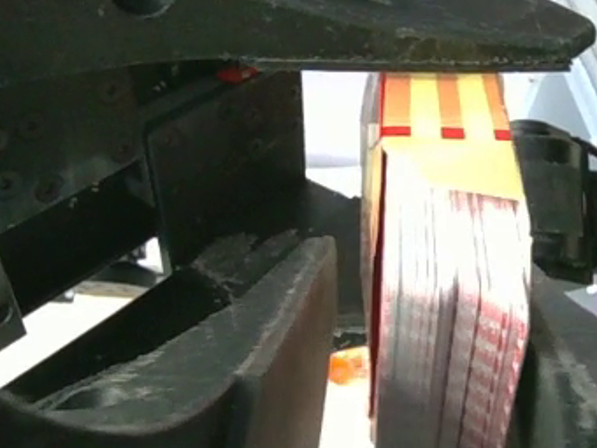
[request] Estimate the distance that separates the surface at x=195, y=417 and the surface at x=262, y=55.
[reply] 84 mm
[request] Quick one: depth of the surface at x=206, y=187?
[reply] 183 mm
[request] Which is closer to the camera if you compare the surface at x=262, y=55 and the surface at x=195, y=417?
[reply] the surface at x=195, y=417
[request] What is the distance between the camera and the surface at x=431, y=218?
[reply] 97 mm
